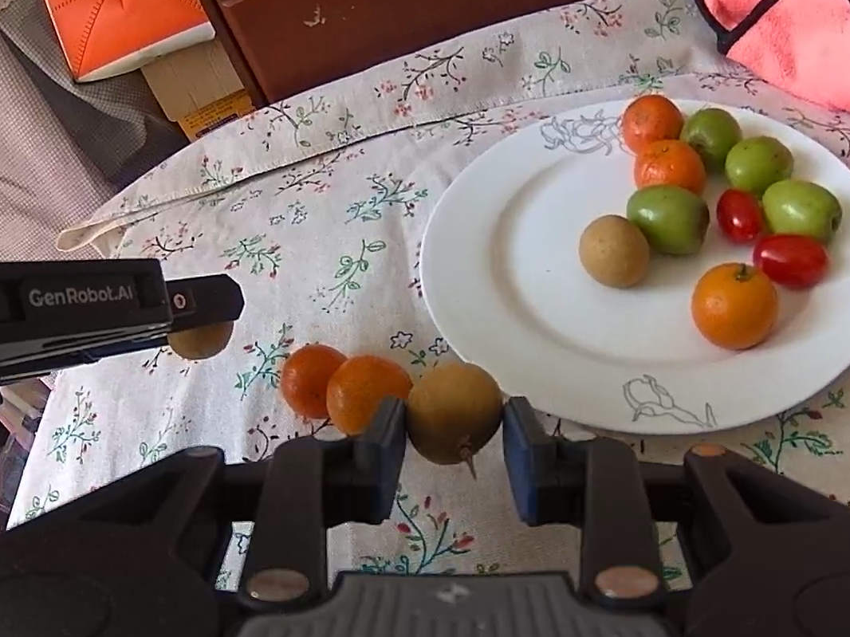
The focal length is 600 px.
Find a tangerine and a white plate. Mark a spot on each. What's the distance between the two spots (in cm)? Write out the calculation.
Tangerine: at (306, 373), depth ≈ 22.4 cm
White plate: at (594, 355), depth ≈ 21.3 cm
Gap across the image ≈ 10.9 cm
Depth gap = 22.4 - 21.3 = 1.1 cm
Total distance = √(gap across the image² + depth gap²) = √(10.9² + 1.1²) = 11.0 cm
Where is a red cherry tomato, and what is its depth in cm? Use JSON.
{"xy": [793, 261], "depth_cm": 19.9}
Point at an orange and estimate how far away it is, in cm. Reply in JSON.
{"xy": [736, 300], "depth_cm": 18.5}
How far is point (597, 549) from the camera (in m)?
0.065
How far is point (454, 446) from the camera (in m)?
0.131
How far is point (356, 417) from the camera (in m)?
0.202
